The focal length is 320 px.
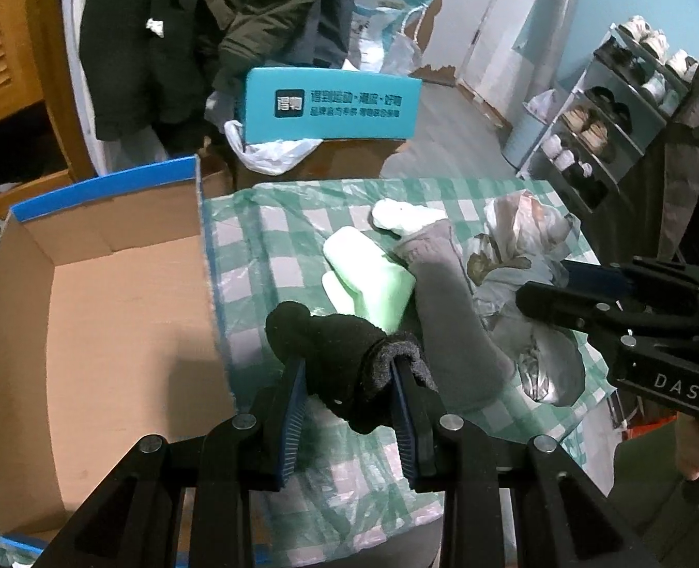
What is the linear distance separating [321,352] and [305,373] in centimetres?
1.0

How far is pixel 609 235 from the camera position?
2.415 feet

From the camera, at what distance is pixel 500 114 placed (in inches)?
58.87

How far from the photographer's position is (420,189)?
42.8cm

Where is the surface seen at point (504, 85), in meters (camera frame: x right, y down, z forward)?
(0.877, -1.115, 1.371)

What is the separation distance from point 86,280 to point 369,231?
0.35 metres

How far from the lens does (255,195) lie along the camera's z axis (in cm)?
34.8

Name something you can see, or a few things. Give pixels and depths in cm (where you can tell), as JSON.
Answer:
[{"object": "shoe rack", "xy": [606, 128]}, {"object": "black knit glove", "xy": [332, 340], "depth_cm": 12.2}, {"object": "open blue cardboard box", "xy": [104, 185], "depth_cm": 21.4}, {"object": "grey sock", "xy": [451, 324], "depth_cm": 30.9}, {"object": "white sock", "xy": [399, 216], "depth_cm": 36.7}, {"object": "pale green cloth", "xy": [373, 278], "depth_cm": 33.1}]

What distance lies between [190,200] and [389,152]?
51.3 centimetres

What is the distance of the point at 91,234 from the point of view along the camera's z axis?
9.95 inches

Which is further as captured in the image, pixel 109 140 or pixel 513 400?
pixel 109 140

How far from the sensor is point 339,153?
598 millimetres

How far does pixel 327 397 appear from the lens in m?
0.12

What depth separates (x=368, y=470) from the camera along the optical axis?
241mm

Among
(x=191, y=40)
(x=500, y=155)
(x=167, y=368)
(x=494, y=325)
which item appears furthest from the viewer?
(x=500, y=155)

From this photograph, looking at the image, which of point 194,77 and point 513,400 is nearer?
point 513,400

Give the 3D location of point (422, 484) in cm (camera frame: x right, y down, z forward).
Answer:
(1.8, 5.0, 6.6)

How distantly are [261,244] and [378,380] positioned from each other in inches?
9.99
